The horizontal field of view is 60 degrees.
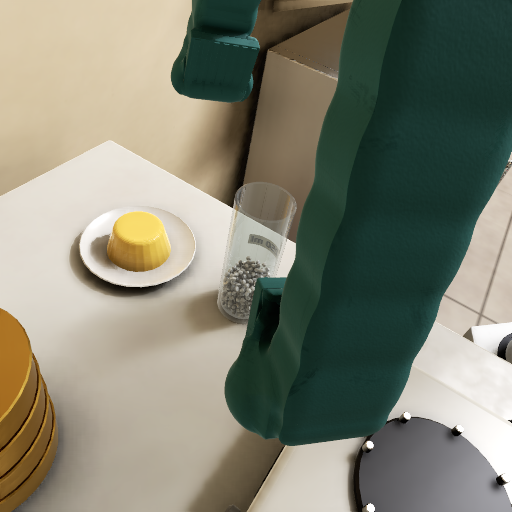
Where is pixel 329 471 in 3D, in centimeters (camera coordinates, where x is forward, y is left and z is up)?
(30.3, -5.0, -14.7)

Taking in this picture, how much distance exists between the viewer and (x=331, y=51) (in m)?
1.139

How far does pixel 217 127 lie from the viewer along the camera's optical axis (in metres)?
1.109

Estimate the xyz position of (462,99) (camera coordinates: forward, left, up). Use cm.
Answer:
(7.7, -3.6, 2.7)

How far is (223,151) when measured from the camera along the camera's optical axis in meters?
1.204

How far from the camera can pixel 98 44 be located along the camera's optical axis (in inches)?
26.37

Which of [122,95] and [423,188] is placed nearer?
[423,188]

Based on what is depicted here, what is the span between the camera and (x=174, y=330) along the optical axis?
0.463 metres

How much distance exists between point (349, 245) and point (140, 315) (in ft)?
1.350

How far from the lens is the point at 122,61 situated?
728 millimetres

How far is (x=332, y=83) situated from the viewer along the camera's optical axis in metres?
1.042

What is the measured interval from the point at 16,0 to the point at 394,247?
62.5cm

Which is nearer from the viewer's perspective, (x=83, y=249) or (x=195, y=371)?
(x=195, y=371)

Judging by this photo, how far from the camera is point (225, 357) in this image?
0.451 metres

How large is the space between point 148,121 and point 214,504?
2.320ft

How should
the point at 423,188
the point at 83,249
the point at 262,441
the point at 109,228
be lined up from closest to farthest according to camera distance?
the point at 423,188, the point at 262,441, the point at 83,249, the point at 109,228

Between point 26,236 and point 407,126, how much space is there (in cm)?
52.8

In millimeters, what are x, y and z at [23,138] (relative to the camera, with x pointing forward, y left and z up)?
(639, 335, 169)

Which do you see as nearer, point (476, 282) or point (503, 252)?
point (476, 282)

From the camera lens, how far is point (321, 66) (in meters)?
1.063

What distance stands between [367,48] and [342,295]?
4.7 centimetres

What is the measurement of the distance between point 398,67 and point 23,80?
653 millimetres

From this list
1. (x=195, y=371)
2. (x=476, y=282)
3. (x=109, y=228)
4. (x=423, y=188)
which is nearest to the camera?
(x=423, y=188)
